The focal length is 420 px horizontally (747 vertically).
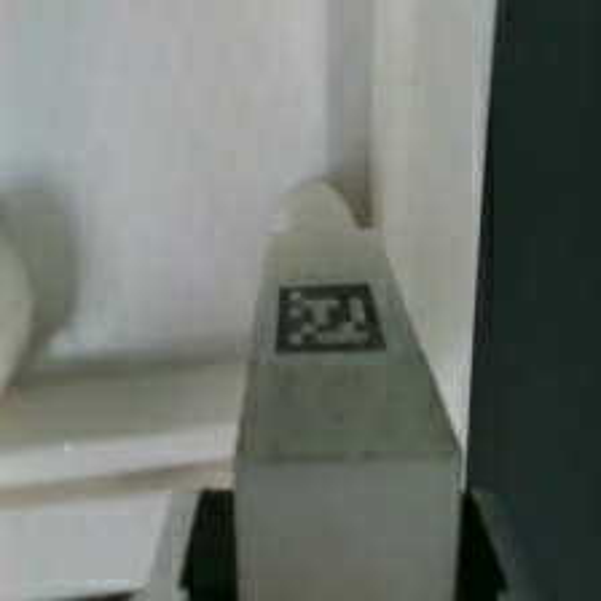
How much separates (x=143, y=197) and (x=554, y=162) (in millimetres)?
138

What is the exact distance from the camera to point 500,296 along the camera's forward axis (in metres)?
0.154

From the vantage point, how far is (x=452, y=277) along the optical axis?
0.401 feet

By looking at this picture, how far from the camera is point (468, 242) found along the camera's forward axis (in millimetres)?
120

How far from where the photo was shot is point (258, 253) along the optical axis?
5.70 inches

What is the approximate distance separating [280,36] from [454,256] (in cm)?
6.5

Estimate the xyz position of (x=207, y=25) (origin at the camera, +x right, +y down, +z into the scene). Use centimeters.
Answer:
(-3.0, -4.7, 13.1)

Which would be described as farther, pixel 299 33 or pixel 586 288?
pixel 586 288

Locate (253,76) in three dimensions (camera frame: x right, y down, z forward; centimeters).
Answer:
(-1.6, -3.9, 13.5)

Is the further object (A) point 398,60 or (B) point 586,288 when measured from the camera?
(B) point 586,288

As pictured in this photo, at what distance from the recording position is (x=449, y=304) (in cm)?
12.4

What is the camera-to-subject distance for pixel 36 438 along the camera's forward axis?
12.9cm

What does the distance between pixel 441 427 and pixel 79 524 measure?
0.392ft

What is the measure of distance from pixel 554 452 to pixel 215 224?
0.455 feet

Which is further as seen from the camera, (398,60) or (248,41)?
(248,41)

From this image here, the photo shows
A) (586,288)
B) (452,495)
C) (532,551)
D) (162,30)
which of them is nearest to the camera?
(452,495)

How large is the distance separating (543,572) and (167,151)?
176 millimetres

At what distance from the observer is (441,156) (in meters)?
0.116

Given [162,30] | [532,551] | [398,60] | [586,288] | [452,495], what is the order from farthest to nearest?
[532,551], [586,288], [162,30], [398,60], [452,495]

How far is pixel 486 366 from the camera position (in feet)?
0.521

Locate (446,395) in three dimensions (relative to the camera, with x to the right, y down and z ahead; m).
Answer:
(0.043, 0.017, 0.130)

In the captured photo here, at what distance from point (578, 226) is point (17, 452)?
18.9cm

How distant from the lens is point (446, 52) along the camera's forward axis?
4.35 inches
